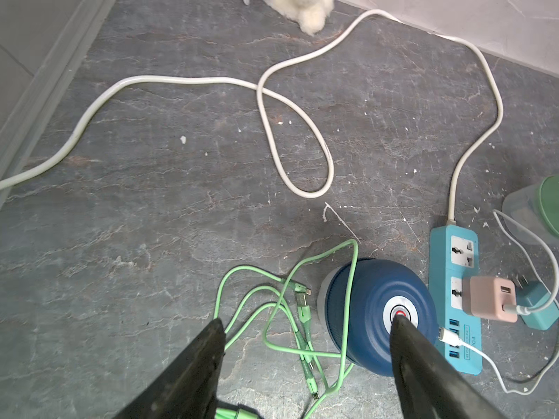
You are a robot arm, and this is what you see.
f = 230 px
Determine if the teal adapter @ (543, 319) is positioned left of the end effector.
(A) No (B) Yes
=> A
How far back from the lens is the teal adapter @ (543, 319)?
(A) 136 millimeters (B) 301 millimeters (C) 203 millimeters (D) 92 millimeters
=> B
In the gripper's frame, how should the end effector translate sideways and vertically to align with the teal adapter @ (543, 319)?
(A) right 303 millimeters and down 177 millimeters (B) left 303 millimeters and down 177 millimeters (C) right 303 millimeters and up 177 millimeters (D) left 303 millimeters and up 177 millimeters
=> A
